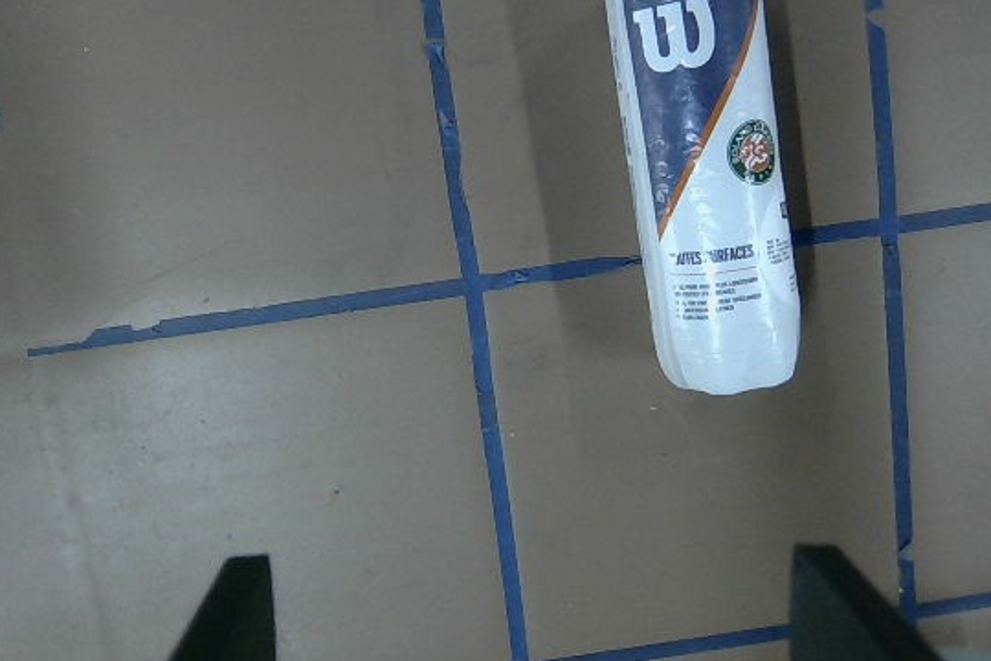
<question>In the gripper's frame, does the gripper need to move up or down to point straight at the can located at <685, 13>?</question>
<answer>Move the gripper up.</answer>
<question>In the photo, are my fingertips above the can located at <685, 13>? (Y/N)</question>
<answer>N.</answer>
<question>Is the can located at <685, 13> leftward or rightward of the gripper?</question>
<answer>From what I can see, right.</answer>
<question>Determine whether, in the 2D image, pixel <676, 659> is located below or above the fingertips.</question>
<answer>In the 2D image, pixel <676, 659> is below the fingertips.</answer>
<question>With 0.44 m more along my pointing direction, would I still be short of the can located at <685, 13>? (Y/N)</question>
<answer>N</answer>
